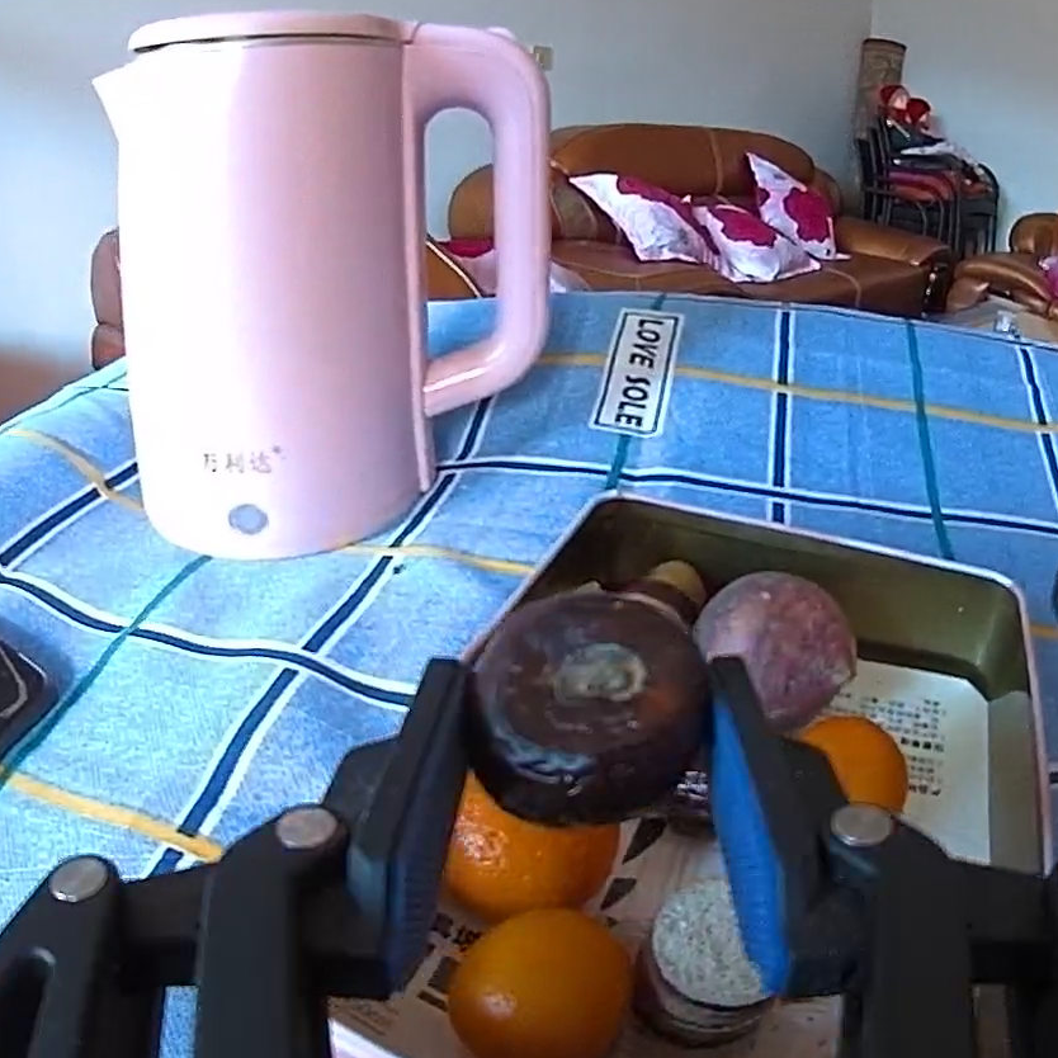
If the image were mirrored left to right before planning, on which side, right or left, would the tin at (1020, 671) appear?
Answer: left
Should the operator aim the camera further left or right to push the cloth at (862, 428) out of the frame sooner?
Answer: left
